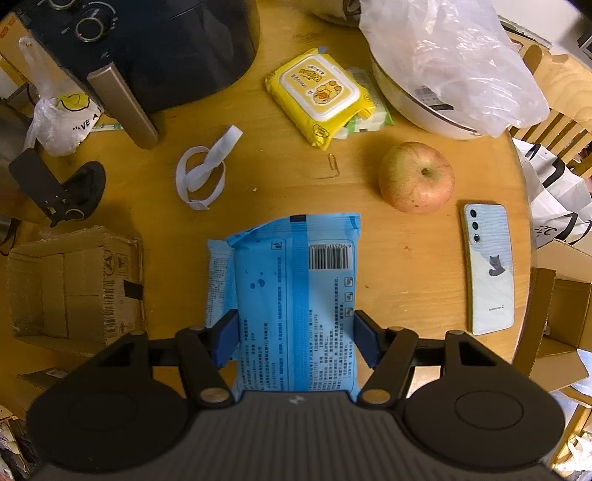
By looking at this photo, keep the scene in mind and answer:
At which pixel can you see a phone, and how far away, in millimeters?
[488,266], 281 millimeters

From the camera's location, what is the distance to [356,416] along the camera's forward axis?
5.0 cm

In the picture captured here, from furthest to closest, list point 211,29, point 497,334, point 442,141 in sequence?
point 442,141
point 497,334
point 211,29

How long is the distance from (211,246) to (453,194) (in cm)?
29.3

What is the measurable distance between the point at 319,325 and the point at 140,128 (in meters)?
0.281

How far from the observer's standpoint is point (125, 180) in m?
0.306

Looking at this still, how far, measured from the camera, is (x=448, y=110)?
0.219 meters

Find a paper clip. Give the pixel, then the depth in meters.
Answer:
[332,167], 0.305 meters

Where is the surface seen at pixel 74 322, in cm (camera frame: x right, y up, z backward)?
(-31.8, -10.2, -27.5)

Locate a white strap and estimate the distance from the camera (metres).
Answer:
(204, 174), 0.288 metres

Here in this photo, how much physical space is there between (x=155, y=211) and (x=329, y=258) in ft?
0.867

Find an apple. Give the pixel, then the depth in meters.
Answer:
[416,178], 0.234 meters

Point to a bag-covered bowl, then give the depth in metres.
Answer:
(443,74), 0.162 metres

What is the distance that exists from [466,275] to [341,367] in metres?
0.245

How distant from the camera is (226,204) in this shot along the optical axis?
0.300 meters

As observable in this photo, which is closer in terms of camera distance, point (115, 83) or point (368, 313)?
point (115, 83)

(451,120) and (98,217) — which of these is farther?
(98,217)

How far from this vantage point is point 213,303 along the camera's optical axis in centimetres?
26.5

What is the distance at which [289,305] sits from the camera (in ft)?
0.406

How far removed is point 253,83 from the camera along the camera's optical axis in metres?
0.322

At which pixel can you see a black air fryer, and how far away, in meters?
[167,48], 0.205 meters

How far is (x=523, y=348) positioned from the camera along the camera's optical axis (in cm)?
29.9

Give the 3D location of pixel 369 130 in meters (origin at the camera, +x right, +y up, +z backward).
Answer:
(0.083, 0.147, -0.311)
